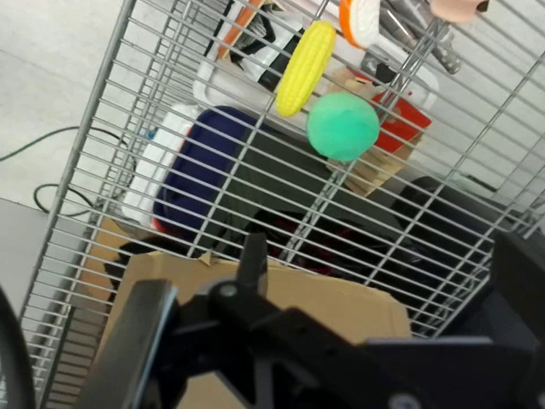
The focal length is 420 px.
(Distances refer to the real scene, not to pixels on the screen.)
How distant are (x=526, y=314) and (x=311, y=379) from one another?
0.092 metres

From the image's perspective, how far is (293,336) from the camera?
0.282 ft

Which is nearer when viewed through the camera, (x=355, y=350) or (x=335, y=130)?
(x=355, y=350)

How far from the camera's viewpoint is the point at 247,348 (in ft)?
0.334

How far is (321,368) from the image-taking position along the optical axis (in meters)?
0.077

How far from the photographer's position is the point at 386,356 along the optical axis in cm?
7.6

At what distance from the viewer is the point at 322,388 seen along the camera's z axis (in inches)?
3.00

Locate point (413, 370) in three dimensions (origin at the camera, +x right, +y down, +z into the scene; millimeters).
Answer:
(25, 30, 72)

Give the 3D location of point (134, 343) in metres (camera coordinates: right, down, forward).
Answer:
(-0.029, 0.030, 0.092)

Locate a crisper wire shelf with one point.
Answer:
[93, 108]

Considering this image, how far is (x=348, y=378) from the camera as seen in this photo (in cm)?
7.2

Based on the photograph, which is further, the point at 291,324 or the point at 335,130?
the point at 335,130

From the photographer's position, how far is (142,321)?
0.325ft

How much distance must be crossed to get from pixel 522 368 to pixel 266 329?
0.171 feet

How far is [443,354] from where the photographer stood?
0.088 metres
